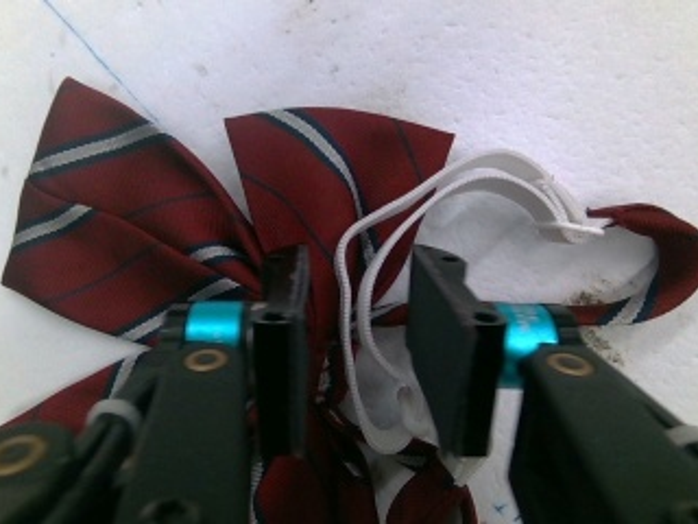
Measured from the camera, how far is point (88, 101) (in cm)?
12.7

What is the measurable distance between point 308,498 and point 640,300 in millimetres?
92

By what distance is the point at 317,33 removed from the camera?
13.3 cm

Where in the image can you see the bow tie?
[121, 232]

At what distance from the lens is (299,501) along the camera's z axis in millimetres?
98

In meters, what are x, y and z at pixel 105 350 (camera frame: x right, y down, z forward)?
(-0.071, 0.026, 0.132)

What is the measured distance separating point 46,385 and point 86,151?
70mm

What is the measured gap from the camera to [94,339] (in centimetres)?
13.3

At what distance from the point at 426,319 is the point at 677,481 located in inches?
1.83

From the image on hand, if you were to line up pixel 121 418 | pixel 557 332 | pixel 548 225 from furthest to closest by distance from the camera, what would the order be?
pixel 548 225, pixel 557 332, pixel 121 418

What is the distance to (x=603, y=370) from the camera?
7.1 centimetres

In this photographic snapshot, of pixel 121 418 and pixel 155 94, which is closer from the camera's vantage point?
pixel 121 418

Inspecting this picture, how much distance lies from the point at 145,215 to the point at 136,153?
0.056 feet

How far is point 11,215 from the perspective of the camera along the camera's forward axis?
13.6 cm

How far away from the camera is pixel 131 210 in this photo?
12.7 cm

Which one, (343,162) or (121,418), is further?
(343,162)

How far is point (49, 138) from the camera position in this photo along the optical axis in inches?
5.03

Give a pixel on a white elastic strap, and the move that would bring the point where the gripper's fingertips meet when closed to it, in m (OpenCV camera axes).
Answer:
(461, 184), offset (0.026, -0.026, 0.003)

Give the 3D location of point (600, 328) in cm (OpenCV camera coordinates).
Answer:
(6.3, 1.7, 12.5)
